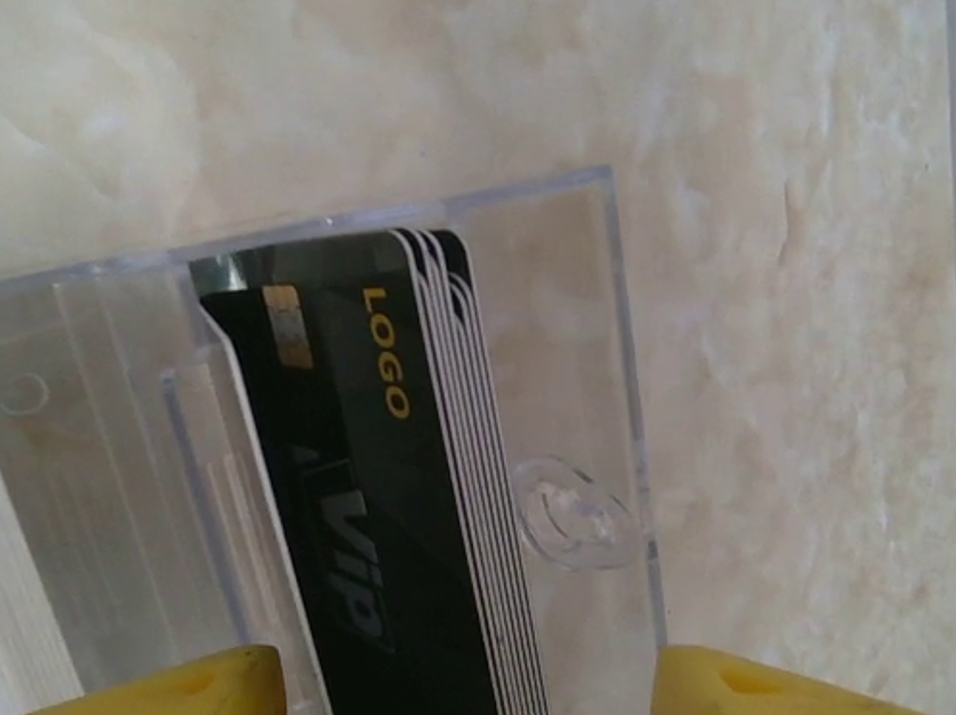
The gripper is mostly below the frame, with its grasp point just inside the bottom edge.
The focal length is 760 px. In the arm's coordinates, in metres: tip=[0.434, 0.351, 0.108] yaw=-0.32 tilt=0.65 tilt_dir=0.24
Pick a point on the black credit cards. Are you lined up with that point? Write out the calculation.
Black credit cards: pixel (379, 564)
Spot straight below the gripper: (470, 682)
Gap right in the image ≈ -0.005 m
Gap up in the image ≈ 0.012 m
Image right, in the arm's axes = (cos(yaw), sin(yaw)) = (cos(-0.32), sin(-0.32)) = (0.949, -0.315)
Image up, in the arm's axes = (-sin(yaw), cos(yaw)) = (0.315, 0.949)
Move = gap right × image right + gap up × image up = -0.005 × (0.949, -0.315) + 0.012 × (0.315, 0.949) = (-0.001, 0.013) m
Goal = tip + move = (0.434, 0.351) + (-0.001, 0.013) = (0.433, 0.364) m
Length of the move = √((-0.001)² + 0.013²) = 0.013 m
Lined up (within 0.02 m)? 0.013 < 0.02, so yes
